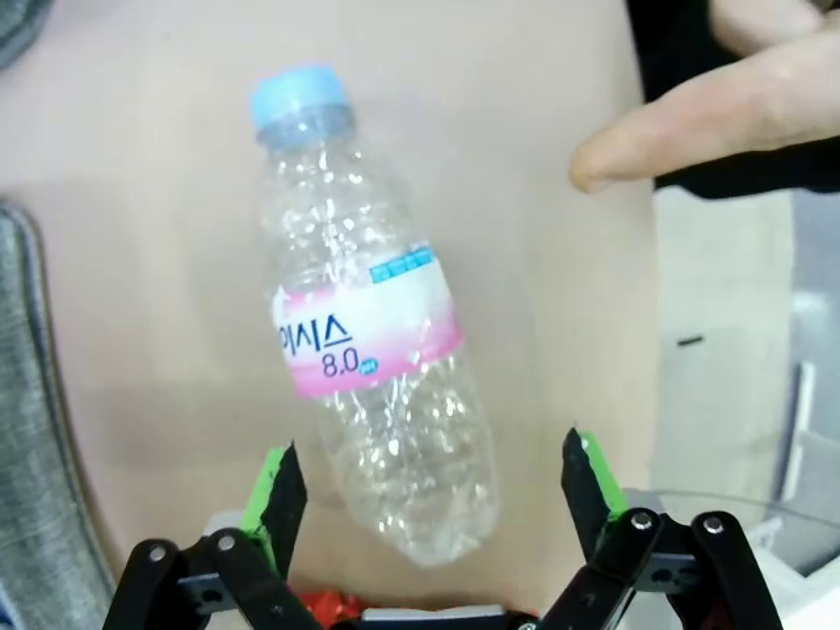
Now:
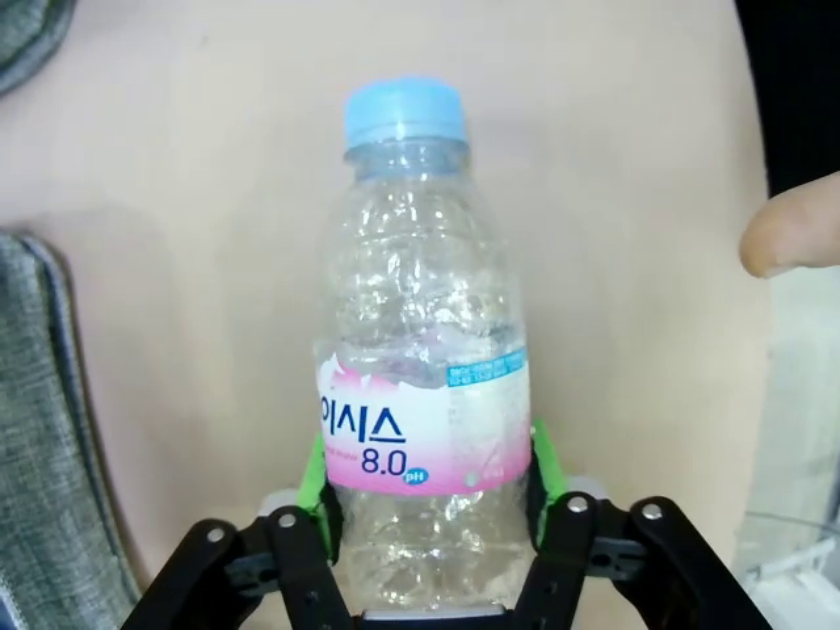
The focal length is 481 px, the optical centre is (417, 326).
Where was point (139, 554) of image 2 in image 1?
[97, 498]
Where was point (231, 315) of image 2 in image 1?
[183, 265]
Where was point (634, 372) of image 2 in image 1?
[529, 307]
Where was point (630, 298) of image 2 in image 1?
[522, 244]
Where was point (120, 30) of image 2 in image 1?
[92, 25]
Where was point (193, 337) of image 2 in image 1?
[149, 287]
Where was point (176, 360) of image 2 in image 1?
[134, 307]
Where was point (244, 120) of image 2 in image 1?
[198, 101]
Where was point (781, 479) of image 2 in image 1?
[722, 460]
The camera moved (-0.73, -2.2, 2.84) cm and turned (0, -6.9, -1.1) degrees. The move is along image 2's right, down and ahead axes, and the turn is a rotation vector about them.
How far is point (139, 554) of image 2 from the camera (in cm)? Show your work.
Match in image 1: (97, 498)
Lens distortion: too large to triangulate
Depth by eye ~ 17.2 cm
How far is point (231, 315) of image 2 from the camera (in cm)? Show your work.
Match in image 1: (183, 265)
Lens distortion: too large to triangulate
Depth by eye ~ 15.6 cm
